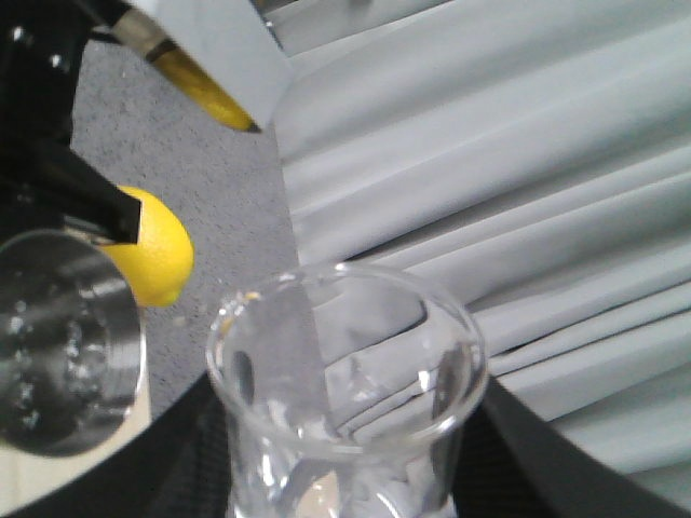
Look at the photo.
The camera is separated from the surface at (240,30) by 12.7 cm.
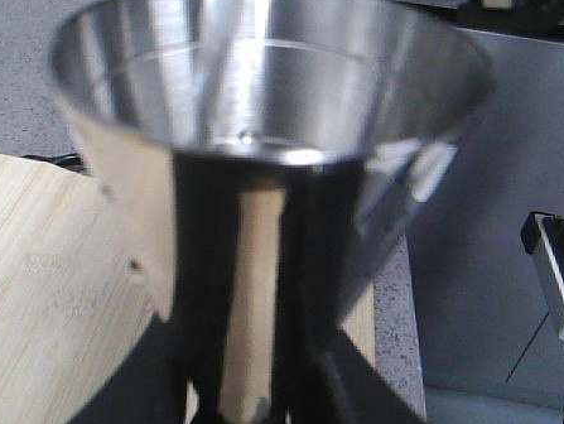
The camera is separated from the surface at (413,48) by 10.6 cm.
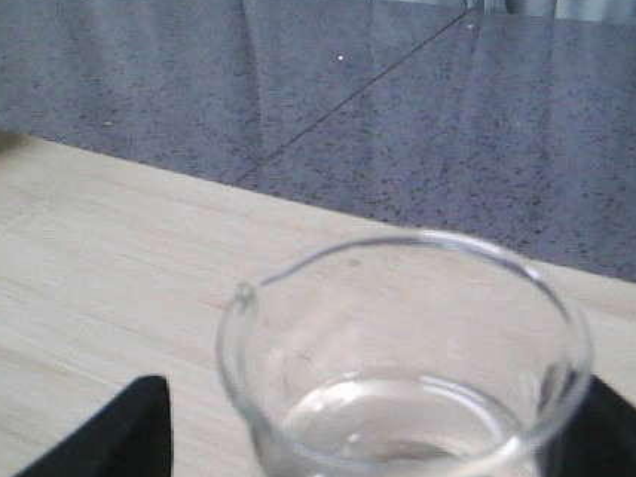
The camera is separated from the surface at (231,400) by 16.4 cm.
